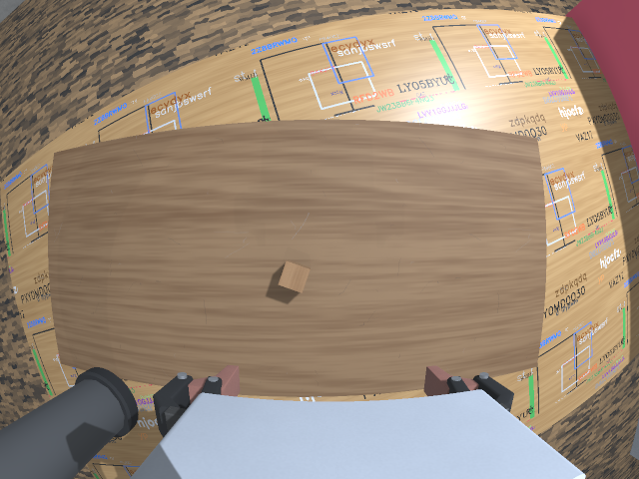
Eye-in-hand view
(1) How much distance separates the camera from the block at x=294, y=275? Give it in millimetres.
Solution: 259 millimeters
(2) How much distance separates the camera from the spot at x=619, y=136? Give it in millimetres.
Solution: 289 millimeters
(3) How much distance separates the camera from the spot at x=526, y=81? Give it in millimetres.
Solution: 287 millimeters
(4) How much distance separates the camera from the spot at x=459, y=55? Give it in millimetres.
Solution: 286 millimeters
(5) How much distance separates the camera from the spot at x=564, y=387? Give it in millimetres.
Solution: 283 millimeters
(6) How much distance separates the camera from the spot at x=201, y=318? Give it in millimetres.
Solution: 279 millimeters
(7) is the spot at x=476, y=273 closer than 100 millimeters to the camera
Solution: no
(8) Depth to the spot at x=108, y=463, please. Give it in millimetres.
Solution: 275 millimeters
